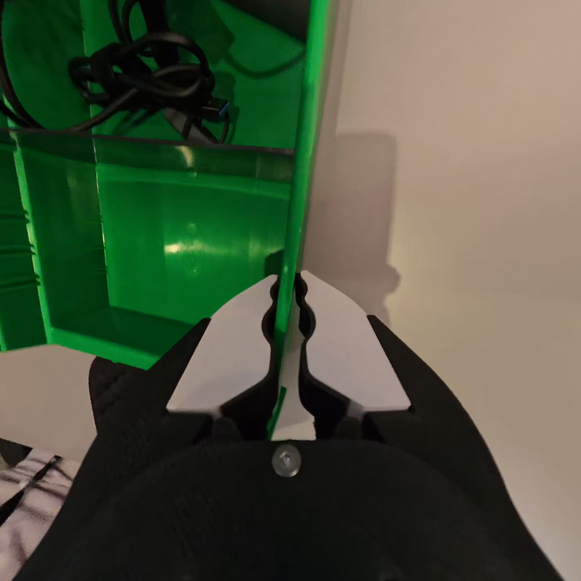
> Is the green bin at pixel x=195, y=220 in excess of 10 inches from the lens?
no
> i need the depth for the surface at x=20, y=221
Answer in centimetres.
16.9 centimetres
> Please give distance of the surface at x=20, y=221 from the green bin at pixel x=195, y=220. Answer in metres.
0.115 metres
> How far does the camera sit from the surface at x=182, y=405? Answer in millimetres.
65 millimetres
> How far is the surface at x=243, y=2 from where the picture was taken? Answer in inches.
5.8 inches
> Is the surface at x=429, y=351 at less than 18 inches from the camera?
yes
